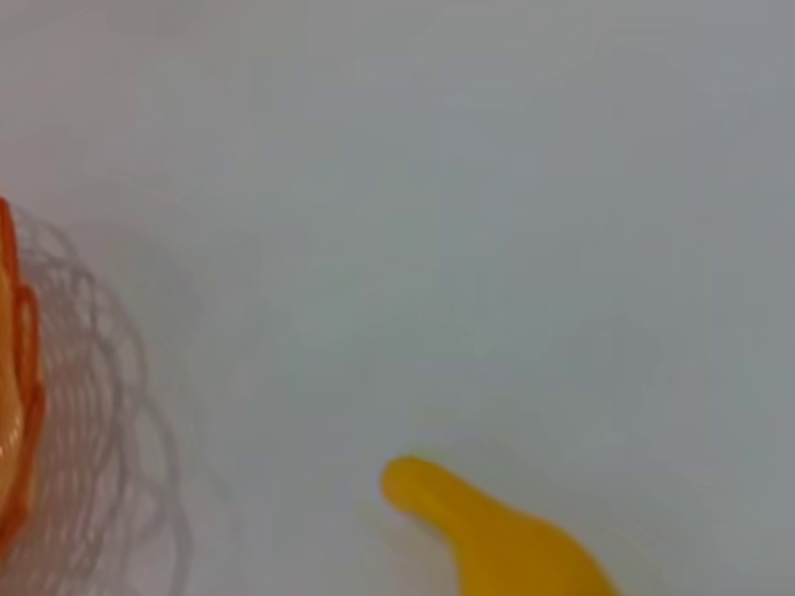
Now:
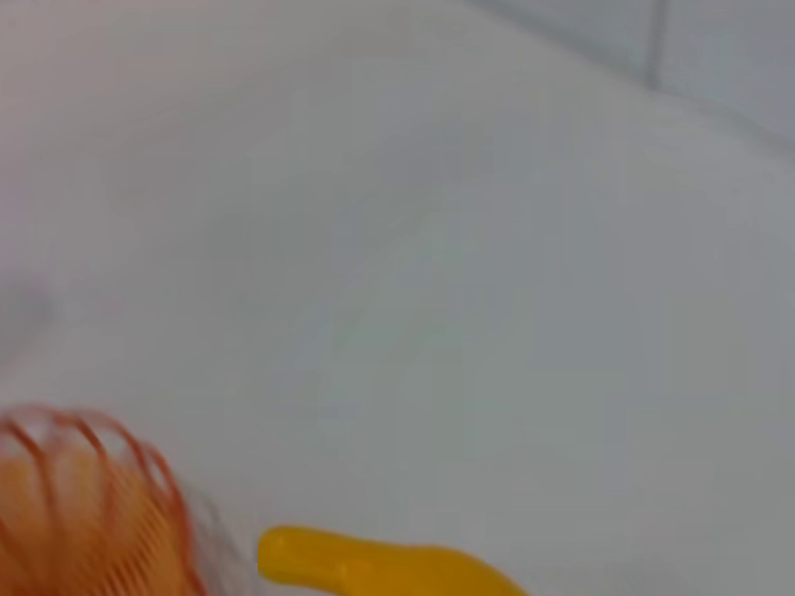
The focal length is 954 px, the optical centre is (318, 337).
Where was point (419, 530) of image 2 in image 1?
[298, 239]
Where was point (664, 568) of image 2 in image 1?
[571, 255]
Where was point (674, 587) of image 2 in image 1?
[581, 273]
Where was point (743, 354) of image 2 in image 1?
[664, 30]
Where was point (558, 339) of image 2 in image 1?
[457, 28]
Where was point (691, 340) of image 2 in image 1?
[606, 19]
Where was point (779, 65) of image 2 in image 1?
out of view
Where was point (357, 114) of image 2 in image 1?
out of view
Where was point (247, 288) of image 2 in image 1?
out of view
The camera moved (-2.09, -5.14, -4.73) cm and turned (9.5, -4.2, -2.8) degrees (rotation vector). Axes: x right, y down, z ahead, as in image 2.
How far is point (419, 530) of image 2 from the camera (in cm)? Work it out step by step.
In image 1: (298, 239)
Lens distortion: small
Corrected for the turn = (298, 239) rotated by (-9.5, 4.2, 2.8) degrees = (369, 398)
Parallax in y = 398 − 530 = -132 px
Pixels from centre = 398 − 337 = 61 px
Depth = (focal length × move down − pixels from centre × move ahead) / parallax = (954 × (-5.14) − 61 × (-4.73)) / (-132) = (-4903.56 − (-288.53)) / (-132) = -4615.03 / (-132) = 35.0 cm
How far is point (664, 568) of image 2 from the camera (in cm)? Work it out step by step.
In image 1: (571, 255)
Lens distortion: small
Corrected for the turn = (571, 255) rotated by (-9.5, 4.2, 2.8) degrees = (648, 428)
Parallax in y = 428 − 568 = -140 px
Pixels from centre = 428 − 337 = 91 px
Depth = (focal length × move down − pixels from centre × move ahead) / parallax = (954 × (-5.14) − 91 × (-4.73)) / (-140) = (-4903.56 − (-430.43)) / (-140) = -4473.13 / (-140) = 32.0 cm
